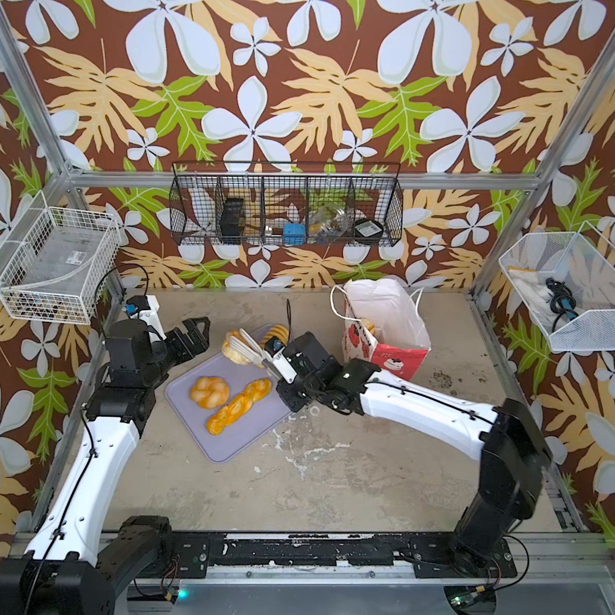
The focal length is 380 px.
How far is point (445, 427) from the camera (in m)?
0.49
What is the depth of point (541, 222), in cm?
98.8
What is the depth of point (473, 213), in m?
1.06
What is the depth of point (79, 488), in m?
0.45
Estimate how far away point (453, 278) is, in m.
1.25
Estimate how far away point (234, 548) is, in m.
0.77
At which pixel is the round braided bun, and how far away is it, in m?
(208, 393), 0.963 m
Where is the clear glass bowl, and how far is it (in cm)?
(331, 225), 97.1 cm
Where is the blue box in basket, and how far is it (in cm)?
(294, 234), 97.0 cm
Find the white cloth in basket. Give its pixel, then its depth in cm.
(532, 286), 86.6 cm
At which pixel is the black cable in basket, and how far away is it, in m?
(562, 301), 0.829 m
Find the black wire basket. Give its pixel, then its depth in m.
(233, 204), 0.994 m
